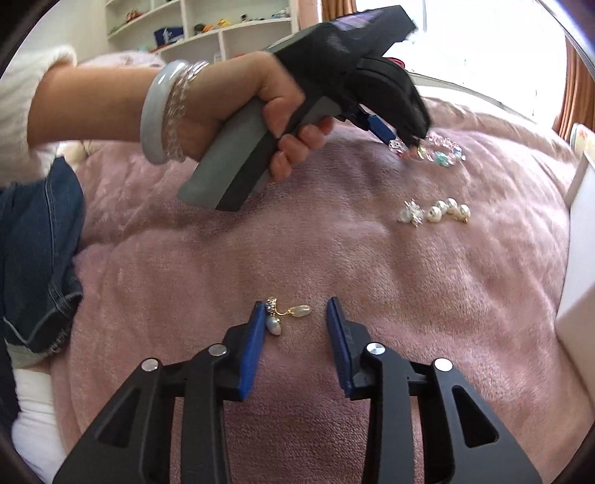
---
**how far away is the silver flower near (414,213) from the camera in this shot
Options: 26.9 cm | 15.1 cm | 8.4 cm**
15.1 cm

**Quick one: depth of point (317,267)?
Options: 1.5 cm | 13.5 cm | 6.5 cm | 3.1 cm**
13.5 cm

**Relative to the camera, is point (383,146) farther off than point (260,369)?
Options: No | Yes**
Yes

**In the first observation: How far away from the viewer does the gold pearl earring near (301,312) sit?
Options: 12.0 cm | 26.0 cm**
12.0 cm

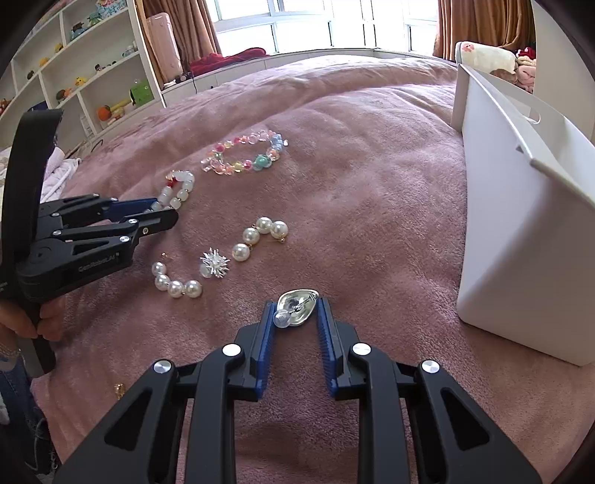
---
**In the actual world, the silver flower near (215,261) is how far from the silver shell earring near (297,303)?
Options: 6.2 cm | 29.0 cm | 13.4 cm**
6.2 cm

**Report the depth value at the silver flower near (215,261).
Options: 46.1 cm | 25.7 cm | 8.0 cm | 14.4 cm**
14.4 cm

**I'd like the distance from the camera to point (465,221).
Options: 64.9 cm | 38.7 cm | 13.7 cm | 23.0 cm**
13.7 cm

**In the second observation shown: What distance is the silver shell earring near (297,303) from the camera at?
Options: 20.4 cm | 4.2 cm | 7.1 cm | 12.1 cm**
12.1 cm

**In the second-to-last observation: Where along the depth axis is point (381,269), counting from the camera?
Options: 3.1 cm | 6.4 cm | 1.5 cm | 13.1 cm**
13.1 cm

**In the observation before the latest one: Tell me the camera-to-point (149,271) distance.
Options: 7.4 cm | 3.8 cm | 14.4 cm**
14.4 cm

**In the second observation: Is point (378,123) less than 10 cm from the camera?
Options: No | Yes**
No

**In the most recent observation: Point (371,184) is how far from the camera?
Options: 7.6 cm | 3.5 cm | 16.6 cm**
16.6 cm

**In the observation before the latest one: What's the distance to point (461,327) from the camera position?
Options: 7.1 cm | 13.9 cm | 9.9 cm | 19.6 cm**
9.9 cm

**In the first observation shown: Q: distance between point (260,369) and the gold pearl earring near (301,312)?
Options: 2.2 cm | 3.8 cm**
3.8 cm

